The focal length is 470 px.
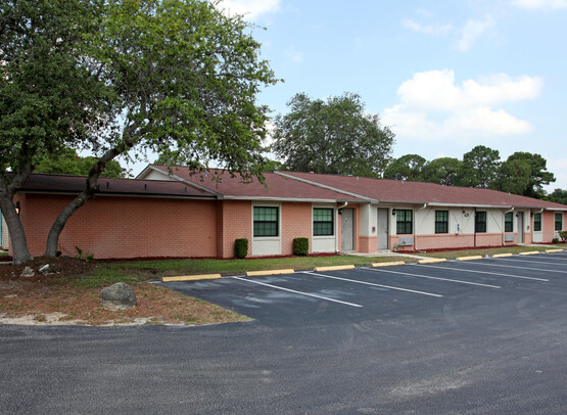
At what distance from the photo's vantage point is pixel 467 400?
488 centimetres

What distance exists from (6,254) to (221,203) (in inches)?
375

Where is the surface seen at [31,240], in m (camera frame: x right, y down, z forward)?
(-8.95, 1.18, 16.64)

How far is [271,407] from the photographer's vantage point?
4694mm

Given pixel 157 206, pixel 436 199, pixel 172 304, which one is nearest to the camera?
pixel 172 304

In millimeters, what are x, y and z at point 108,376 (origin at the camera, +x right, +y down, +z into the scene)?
(-2073, 2009, 5531)

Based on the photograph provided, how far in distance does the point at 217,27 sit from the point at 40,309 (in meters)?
8.76

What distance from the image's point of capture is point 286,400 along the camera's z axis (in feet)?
16.0

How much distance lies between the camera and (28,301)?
32.3 ft

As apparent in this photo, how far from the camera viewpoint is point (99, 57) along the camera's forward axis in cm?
1208

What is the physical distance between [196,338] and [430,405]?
384 cm

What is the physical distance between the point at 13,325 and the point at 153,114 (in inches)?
263

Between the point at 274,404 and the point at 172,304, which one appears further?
the point at 172,304

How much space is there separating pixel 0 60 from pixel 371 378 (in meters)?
12.9

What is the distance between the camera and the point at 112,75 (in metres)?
13.5

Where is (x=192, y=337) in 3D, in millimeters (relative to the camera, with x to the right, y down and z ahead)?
(-1433, 2056, 7342)

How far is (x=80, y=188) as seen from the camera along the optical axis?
17.6 meters

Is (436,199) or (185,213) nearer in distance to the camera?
(185,213)

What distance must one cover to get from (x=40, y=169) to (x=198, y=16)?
3261 cm

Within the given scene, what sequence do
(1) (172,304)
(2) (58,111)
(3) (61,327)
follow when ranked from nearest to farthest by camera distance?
(3) (61,327)
(1) (172,304)
(2) (58,111)

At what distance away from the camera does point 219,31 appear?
13.3 metres

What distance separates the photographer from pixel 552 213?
113 ft

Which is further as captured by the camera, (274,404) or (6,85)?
(6,85)
